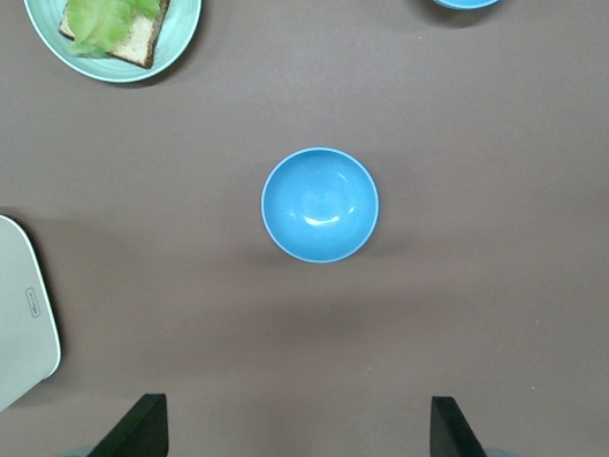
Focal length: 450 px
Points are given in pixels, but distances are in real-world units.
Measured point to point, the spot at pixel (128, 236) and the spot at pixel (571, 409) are 649 mm apart.
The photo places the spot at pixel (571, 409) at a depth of 597 mm.
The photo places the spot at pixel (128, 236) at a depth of 589 mm.
